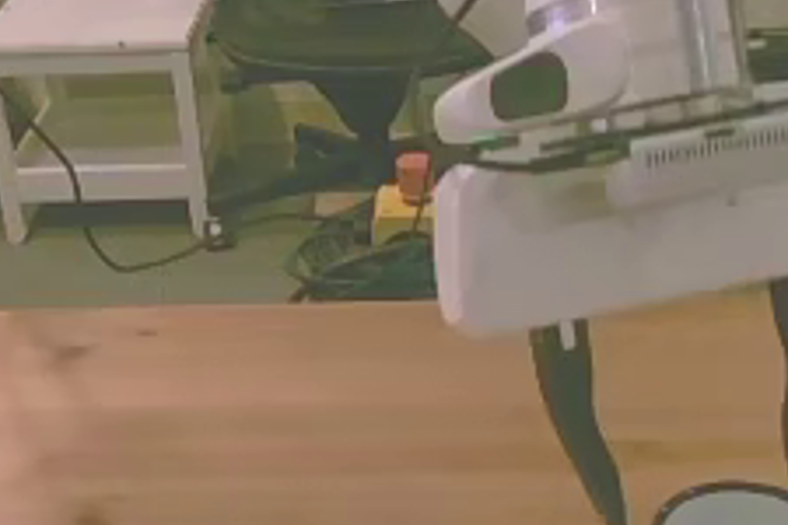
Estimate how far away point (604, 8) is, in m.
0.536
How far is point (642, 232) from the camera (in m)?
0.566
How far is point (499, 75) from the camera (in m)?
0.537
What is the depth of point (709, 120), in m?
0.556
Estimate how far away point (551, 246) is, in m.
0.560
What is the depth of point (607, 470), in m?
0.580
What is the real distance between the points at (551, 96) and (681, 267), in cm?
9.2
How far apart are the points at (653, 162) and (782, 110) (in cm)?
5.9
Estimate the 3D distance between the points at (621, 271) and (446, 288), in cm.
7.2
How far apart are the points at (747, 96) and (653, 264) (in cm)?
8.0
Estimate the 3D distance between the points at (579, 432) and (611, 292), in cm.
6.1
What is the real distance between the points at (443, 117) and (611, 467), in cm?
16.2
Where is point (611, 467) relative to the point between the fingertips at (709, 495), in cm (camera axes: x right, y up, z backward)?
-4.6, 1.3, 2.0
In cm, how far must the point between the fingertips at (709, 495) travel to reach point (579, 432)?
6.8
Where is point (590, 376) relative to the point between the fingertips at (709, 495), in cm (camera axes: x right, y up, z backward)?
-5.6, 5.1, 2.5
